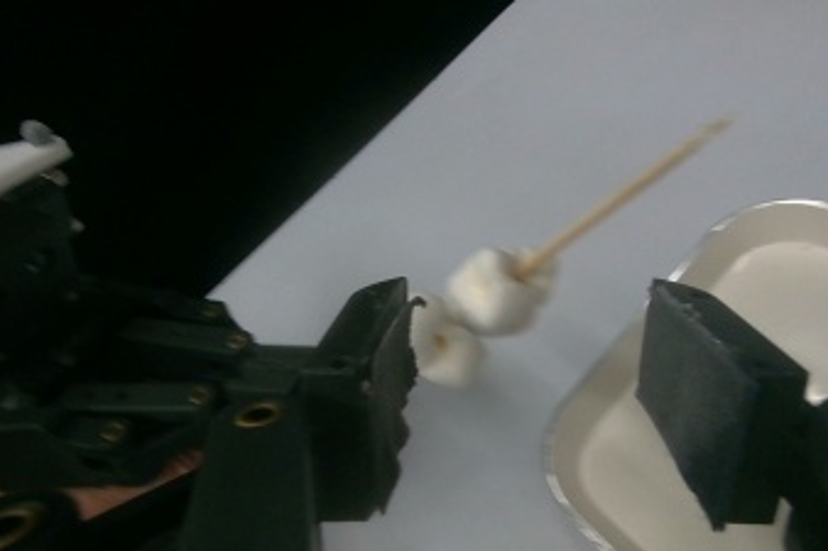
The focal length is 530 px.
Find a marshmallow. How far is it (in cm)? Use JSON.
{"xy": [496, 302], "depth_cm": 11.3}
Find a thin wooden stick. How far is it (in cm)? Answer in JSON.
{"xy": [530, 263], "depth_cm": 11.7}
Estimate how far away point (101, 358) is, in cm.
16.9
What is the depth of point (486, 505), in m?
0.22
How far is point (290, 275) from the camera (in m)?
0.40
